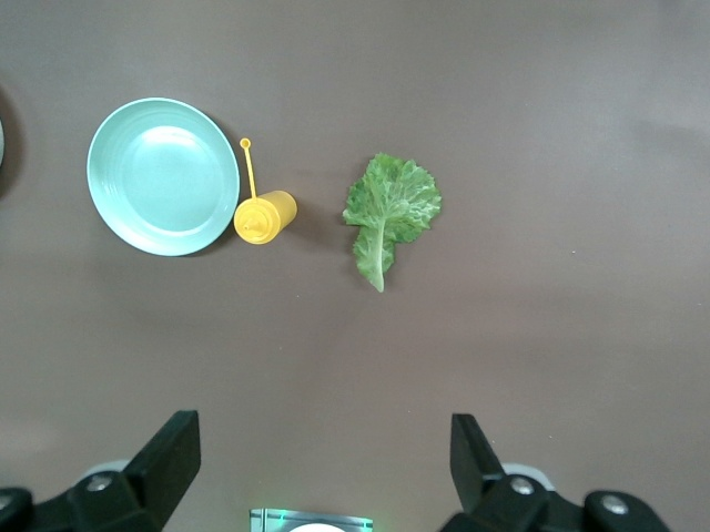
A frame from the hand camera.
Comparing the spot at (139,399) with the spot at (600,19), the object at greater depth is the spot at (139,399).
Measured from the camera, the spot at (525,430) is 63.7 cm away.
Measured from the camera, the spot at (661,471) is 64.4 cm away.
